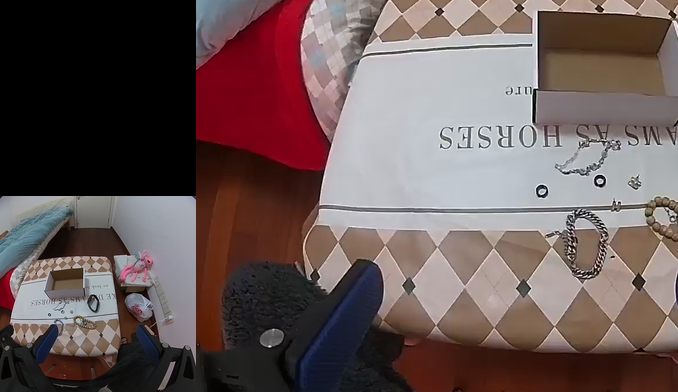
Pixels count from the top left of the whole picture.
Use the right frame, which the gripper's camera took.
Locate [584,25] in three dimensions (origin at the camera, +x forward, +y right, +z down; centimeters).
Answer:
(37.0, 17.1, -20.7)

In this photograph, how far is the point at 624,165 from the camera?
14.15 inches

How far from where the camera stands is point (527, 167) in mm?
387

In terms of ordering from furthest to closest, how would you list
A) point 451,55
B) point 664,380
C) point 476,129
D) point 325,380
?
point 664,380
point 451,55
point 476,129
point 325,380

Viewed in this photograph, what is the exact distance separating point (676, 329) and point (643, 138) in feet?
0.74

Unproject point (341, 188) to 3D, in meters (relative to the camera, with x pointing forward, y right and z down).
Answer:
(0.433, -0.118, -0.008)

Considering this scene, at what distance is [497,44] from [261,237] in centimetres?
86.4

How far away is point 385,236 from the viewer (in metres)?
0.40

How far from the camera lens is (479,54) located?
0.45m

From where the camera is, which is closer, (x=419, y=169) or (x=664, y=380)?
(x=419, y=169)

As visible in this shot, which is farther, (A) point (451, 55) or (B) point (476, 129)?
(A) point (451, 55)

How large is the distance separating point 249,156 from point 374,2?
74.6 centimetres

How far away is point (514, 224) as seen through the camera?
371 millimetres

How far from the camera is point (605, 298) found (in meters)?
0.33

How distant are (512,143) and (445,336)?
8.93 inches

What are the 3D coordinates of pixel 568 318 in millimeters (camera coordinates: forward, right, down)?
(329, 125, 126)

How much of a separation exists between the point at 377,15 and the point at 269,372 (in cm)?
61.7

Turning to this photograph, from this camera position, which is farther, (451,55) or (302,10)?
(302,10)

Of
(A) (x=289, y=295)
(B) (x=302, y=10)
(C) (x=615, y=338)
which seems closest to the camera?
(C) (x=615, y=338)

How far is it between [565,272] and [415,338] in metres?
0.18

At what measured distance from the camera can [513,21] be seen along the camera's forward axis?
0.46 meters

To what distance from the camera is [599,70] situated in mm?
400

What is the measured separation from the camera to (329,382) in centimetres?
8.2
